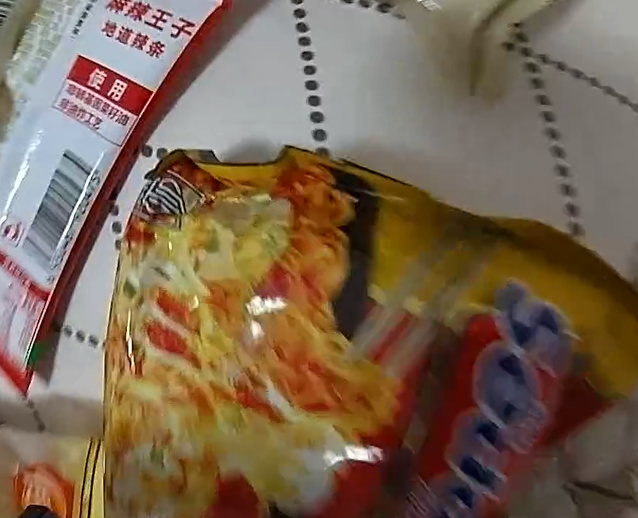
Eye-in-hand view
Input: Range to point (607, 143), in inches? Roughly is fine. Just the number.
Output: 5
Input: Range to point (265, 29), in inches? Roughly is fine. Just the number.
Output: 6
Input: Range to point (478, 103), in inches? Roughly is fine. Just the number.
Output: 5
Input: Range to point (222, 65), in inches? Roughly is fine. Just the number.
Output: 6
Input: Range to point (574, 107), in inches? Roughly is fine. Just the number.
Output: 5
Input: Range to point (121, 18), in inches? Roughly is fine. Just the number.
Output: 6
